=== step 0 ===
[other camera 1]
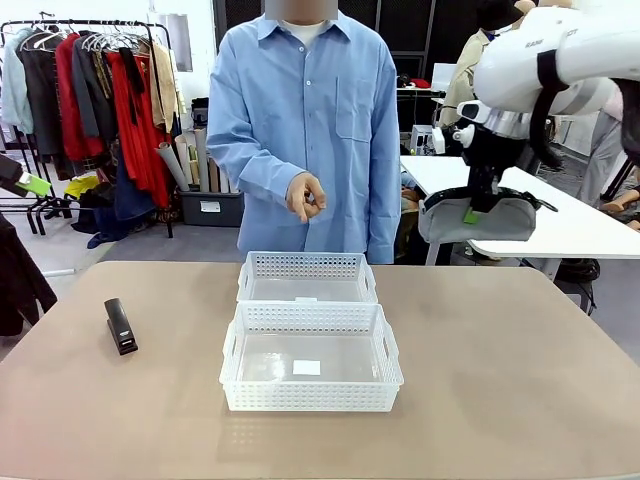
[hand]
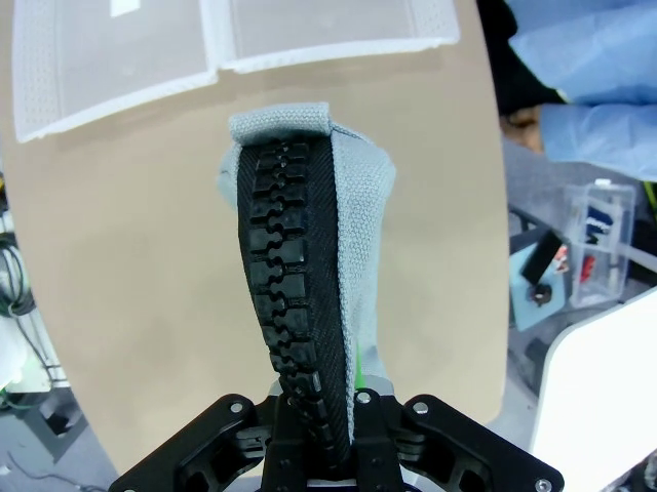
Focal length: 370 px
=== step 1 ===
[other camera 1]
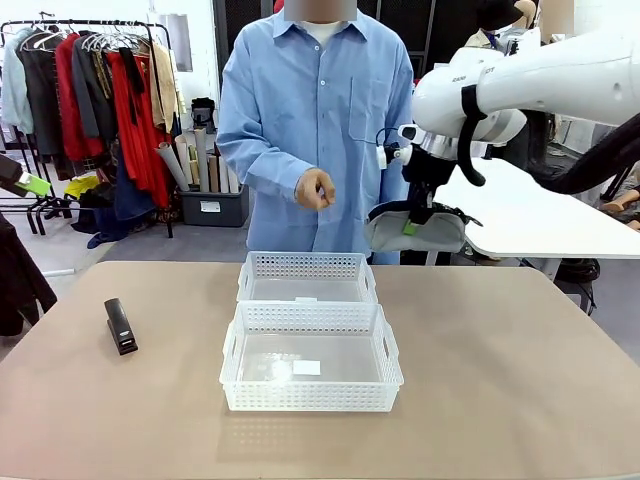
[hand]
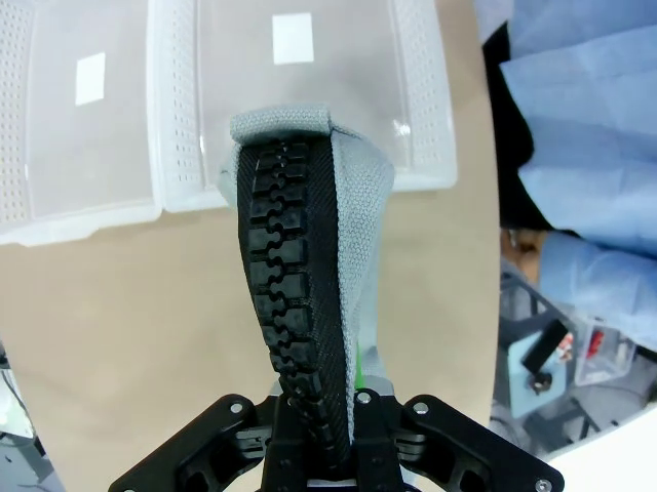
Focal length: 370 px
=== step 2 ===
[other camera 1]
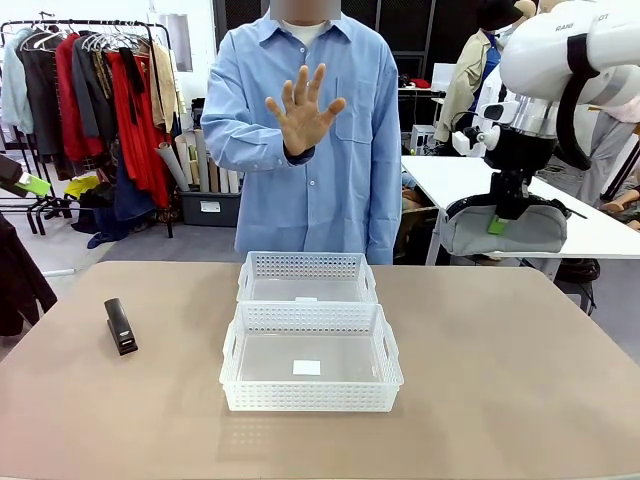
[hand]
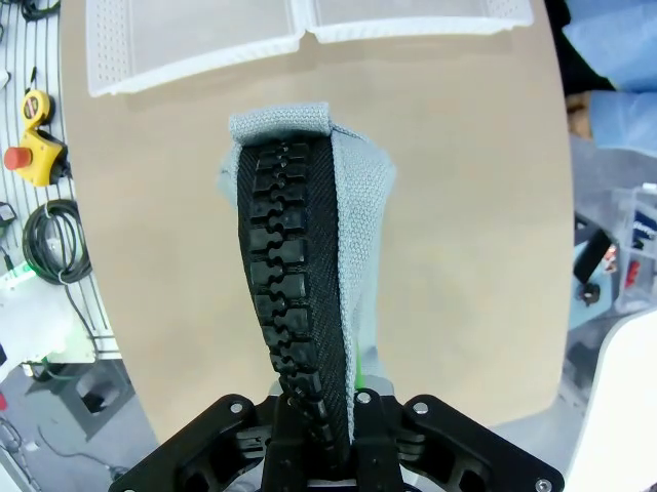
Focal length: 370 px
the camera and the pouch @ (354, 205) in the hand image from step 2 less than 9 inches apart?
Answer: Yes.
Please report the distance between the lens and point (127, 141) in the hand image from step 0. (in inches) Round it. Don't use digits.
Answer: Thirteen inches.
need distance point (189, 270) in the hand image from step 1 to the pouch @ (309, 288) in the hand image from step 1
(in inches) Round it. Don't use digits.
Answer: Eleven inches.
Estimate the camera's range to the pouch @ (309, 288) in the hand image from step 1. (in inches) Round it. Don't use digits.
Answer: Three inches.
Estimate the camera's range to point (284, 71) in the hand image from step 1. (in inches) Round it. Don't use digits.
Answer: Twelve inches.
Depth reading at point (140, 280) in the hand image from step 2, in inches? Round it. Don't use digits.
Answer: Sixteen inches.
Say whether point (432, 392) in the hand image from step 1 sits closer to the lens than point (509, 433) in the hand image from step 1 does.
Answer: Yes.
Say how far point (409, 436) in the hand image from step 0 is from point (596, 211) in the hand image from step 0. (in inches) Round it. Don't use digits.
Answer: Sixty-nine inches.
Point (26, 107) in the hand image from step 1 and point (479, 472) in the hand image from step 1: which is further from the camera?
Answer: Point (26, 107) in the hand image from step 1.
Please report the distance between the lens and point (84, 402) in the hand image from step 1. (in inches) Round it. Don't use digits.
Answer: Fourteen inches.
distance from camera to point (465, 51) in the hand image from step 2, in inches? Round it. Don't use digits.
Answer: Thirteen inches.
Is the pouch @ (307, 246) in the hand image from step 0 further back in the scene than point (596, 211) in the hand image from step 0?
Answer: No.
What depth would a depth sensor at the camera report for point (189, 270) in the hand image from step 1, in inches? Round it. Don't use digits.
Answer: Thirteen inches.
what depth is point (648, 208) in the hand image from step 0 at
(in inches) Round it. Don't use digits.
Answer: Fifty-eight inches.
